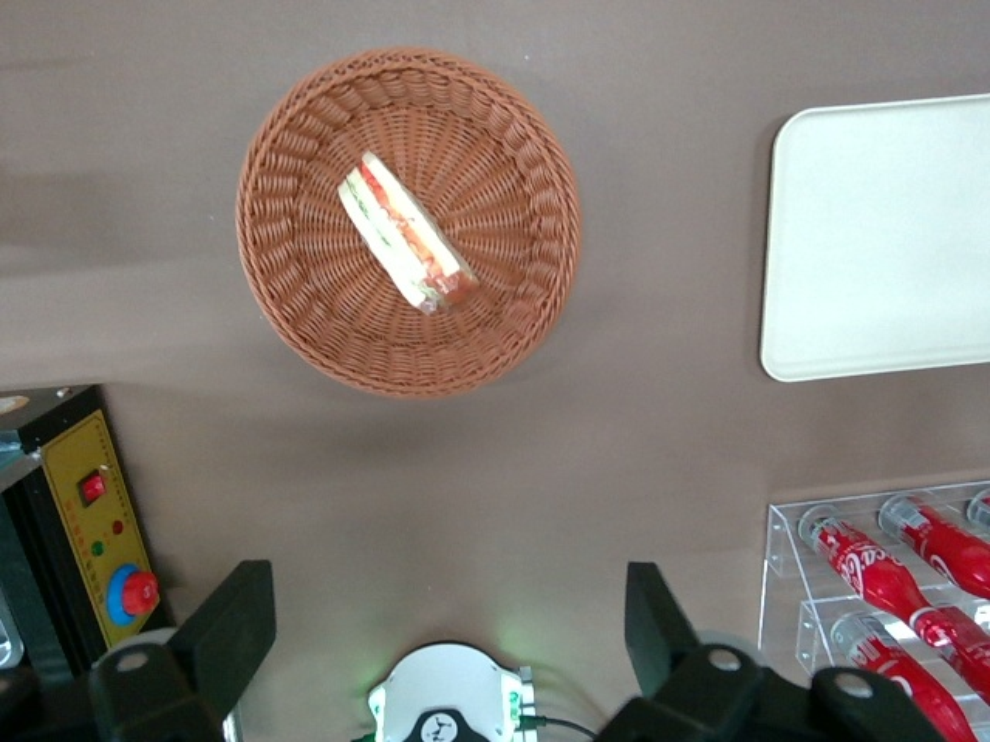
[request] Give your best guess for how wide the basket is.
[reply] 0.293 meters
[request] Is it the basket or the sandwich that's farther from the camera?
[reply] the basket
[request] how far away is the sandwich @ (x=407, y=231) from the tray @ (x=880, y=231)
[reply] 0.474 meters
